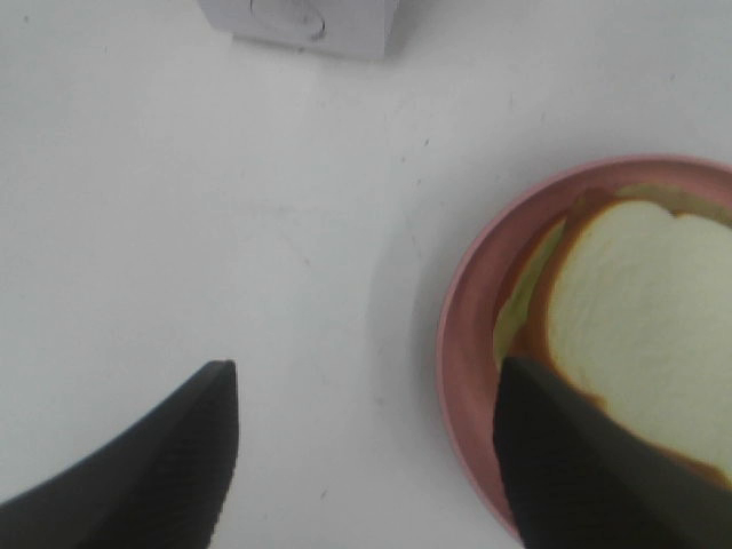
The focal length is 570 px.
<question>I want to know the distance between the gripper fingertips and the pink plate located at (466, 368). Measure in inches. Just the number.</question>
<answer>7</answer>
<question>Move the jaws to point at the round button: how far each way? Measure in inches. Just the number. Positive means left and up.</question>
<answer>[+1, +3]</answer>
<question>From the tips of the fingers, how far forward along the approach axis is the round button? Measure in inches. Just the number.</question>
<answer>8</answer>
